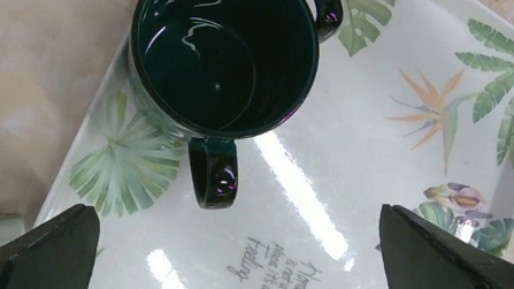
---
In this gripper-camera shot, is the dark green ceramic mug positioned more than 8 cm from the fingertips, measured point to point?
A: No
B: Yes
B
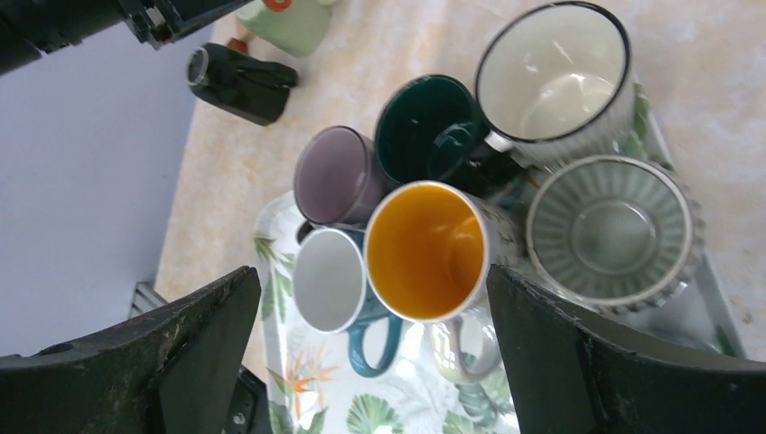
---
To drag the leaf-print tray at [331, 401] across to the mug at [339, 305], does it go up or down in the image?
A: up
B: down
A
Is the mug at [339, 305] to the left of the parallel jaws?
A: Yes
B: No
A
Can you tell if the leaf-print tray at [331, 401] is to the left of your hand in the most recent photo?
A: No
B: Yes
B
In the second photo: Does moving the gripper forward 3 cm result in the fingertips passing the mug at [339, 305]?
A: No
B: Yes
A
